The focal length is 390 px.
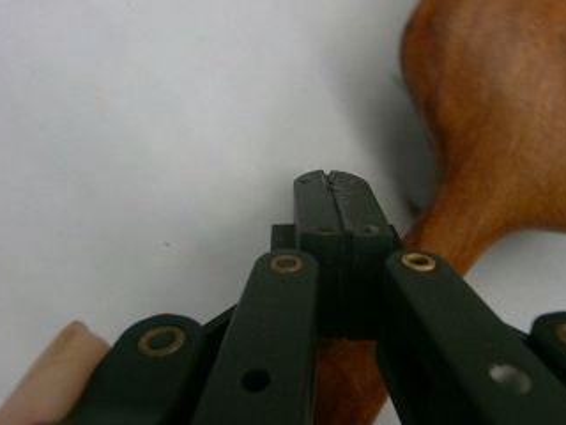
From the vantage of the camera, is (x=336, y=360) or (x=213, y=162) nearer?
(x=336, y=360)

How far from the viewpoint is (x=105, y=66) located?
11.3 centimetres

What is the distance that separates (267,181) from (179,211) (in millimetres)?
27

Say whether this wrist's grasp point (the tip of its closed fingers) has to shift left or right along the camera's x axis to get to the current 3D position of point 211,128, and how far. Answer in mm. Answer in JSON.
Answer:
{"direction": "left", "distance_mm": 35}

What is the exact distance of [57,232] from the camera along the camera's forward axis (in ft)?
0.352

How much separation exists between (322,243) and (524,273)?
3.20 inches

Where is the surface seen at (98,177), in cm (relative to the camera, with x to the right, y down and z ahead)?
(-5.2, -1.0, 11.0)

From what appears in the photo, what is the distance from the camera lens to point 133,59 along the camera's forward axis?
11.4 cm

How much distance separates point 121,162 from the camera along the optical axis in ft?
0.363

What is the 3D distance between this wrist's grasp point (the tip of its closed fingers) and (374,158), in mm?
28

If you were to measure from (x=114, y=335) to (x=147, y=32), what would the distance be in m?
0.087

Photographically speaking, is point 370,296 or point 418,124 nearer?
point 370,296

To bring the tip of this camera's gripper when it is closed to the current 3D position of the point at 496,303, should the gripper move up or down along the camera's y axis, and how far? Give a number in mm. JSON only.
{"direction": "down", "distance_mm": 22}

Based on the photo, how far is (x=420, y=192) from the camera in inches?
4.64

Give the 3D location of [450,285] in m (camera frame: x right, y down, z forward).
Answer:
(0.029, 0.013, 0.065)

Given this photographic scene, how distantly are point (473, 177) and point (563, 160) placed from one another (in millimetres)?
19

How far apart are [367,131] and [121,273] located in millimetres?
83

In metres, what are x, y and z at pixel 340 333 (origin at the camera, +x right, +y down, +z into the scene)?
(0.012, 0.025, 0.079)

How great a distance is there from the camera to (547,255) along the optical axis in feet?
0.395

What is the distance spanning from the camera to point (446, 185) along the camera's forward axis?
0.087m

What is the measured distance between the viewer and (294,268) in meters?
0.071

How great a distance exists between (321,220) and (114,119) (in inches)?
2.74

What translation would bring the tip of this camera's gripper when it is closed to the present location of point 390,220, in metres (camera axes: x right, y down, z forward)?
(0.019, -0.004, 0.005)

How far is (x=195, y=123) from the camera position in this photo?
11.4cm
